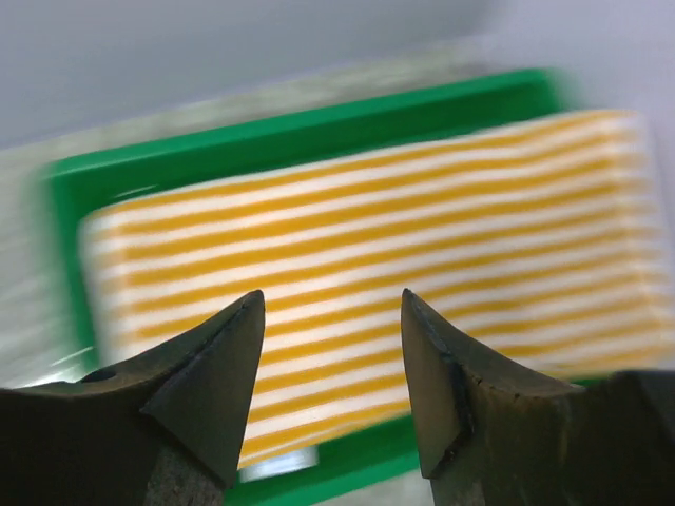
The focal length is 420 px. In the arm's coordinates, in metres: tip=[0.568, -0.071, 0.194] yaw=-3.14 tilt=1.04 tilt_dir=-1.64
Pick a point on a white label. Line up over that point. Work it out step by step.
White label: pixel (301, 459)
Going straight down, the gripper lands at: (317, 309)
Error right in the image ≈ -0.010 m
Error up in the image ≈ -0.100 m
Image right, in the arm's axes = (cos(yaw), sin(yaw)) = (cos(-3.14), sin(-3.14)) = (-1.000, -0.002)
Image up, in the arm's axes = (-sin(yaw), cos(yaw)) = (0.002, -1.000)
Move = error right × image right + error up × image up = -0.010 × (-1.000, -0.002) + (-0.100) × (0.002, -1.000) = (0.010, 0.100) m
New position = tip + move = (0.568, -0.071) + (0.010, 0.100) = (0.578, 0.029) m
Length of the move = √(0.010² + 0.100²) = 0.100 m
Lined up before moving (within 0.02 m)? 0.100 ≥ 0.02, so no
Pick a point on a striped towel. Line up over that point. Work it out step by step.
Striped towel: pixel (521, 227)
Going straight down, the gripper lands at: (317, 309)
Error right in the image ≈ 0.152 m
Error up in the image ≈ 0.062 m
Image right, in the arm's axes = (cos(yaw), sin(yaw)) = (cos(-3.14), sin(-3.14)) = (-1.000, -0.002)
Image up, in the arm's axes = (-sin(yaw), cos(yaw)) = (0.002, -1.000)
Move = error right × image right + error up × image up = 0.152 × (-1.000, -0.002) + 0.062 × (0.002, -1.000) = (-0.152, -0.062) m
New position = tip + move = (0.568, -0.071) + (-0.152, -0.062) = (0.416, -0.133) m
Length of the move = √((-0.152)² + (-0.062)²) = 0.164 m
Lined up before moving (within 0.02 m)? 0.164 ≥ 0.02, so no
